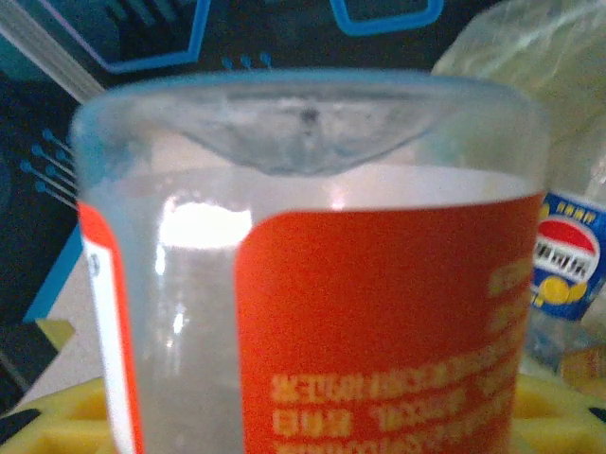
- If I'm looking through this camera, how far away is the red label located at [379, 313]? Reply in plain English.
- The depth of the red label located at [379, 313] is 46 millimetres.
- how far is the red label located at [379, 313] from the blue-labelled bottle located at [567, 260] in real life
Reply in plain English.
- The Euclidean distance from the blue-labelled bottle located at [567, 260] to the red label located at [379, 313] measures 257 millimetres.
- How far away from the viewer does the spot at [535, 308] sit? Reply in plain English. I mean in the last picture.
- The distance from the camera to the spot at [535, 308] is 261 millimetres.
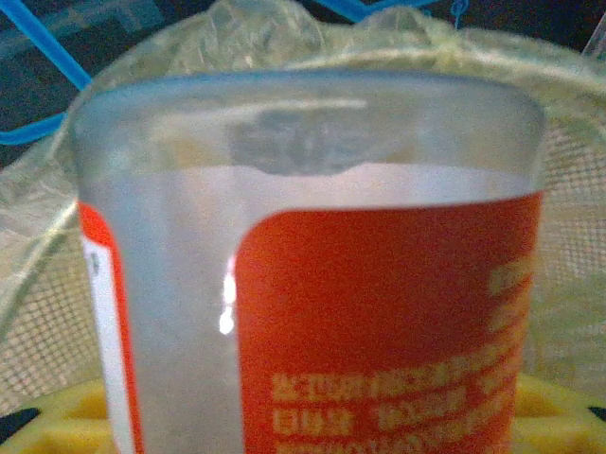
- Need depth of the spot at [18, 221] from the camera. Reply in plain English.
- The camera sees the spot at [18, 221] at a depth of 129 millimetres.
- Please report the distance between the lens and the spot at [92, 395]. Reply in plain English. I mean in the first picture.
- The camera's distance to the spot at [92, 395] comes out to 66 millimetres.
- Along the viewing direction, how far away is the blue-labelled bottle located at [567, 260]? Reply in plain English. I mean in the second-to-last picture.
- The blue-labelled bottle located at [567, 260] is at a depth of 243 millimetres.
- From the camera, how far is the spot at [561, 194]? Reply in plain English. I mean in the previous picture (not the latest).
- The range from the camera to the spot at [561, 194] is 247 millimetres.
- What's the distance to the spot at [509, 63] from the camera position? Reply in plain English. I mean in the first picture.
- The spot at [509, 63] is at a depth of 209 millimetres.
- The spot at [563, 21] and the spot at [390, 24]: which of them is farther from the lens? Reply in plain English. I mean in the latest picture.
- Seen from the camera, of the spot at [563, 21] and the spot at [390, 24] the further one is the spot at [563, 21].
